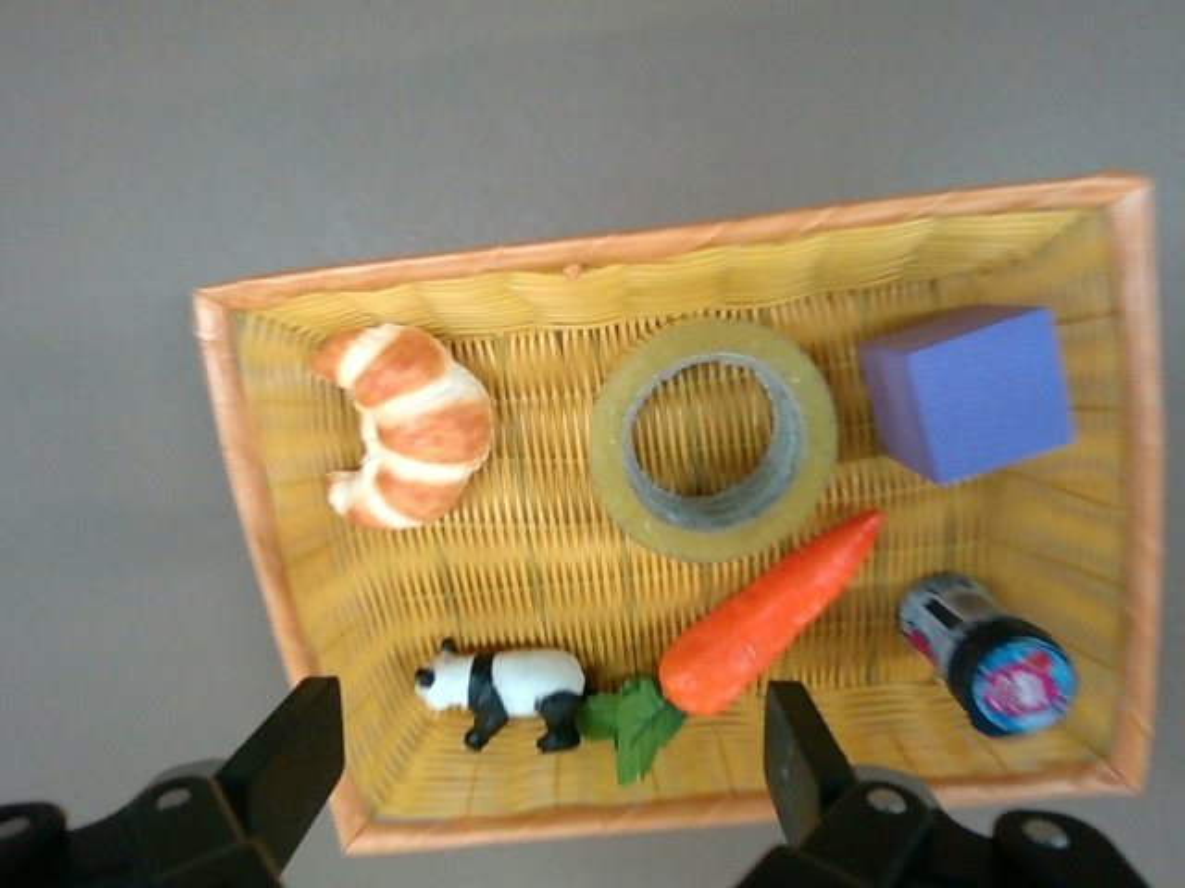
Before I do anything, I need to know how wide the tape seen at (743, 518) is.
4.3 inches
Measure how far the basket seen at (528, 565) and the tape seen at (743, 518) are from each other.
4.7 inches
